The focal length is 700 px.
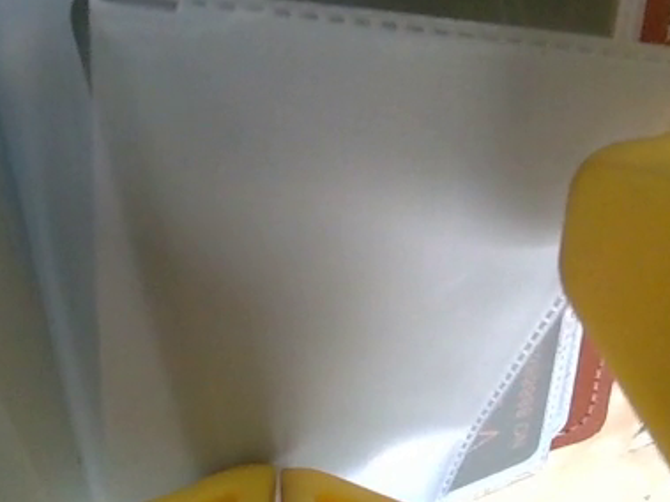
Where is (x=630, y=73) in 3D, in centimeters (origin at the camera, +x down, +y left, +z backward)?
(-1.8, -2.9, -7.2)

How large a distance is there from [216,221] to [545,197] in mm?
37

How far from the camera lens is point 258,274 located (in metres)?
0.07

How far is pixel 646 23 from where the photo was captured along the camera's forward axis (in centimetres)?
8.9

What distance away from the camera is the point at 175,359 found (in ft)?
0.24

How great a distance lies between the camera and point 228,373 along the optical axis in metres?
0.08

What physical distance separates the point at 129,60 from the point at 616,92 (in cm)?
4.8

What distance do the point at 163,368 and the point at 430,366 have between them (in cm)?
3.5

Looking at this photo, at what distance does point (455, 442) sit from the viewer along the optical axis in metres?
0.10

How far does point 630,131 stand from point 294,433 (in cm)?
5.2

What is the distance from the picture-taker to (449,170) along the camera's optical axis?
0.07 meters

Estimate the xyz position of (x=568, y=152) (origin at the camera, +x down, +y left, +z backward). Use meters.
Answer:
(-0.010, -0.024, -0.075)

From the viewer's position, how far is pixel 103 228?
0.06 meters

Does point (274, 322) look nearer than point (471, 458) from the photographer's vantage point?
Yes

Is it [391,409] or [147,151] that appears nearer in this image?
[147,151]

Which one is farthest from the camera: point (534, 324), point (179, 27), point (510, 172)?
point (534, 324)

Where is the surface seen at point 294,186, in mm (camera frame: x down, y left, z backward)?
(-6, 4, -67)

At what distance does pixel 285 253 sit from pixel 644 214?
33 millimetres

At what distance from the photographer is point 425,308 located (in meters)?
0.08

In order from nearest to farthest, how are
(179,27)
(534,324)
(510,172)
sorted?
(179,27), (510,172), (534,324)

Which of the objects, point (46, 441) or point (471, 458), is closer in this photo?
point (46, 441)

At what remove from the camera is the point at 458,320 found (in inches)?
3.47

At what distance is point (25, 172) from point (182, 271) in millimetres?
17
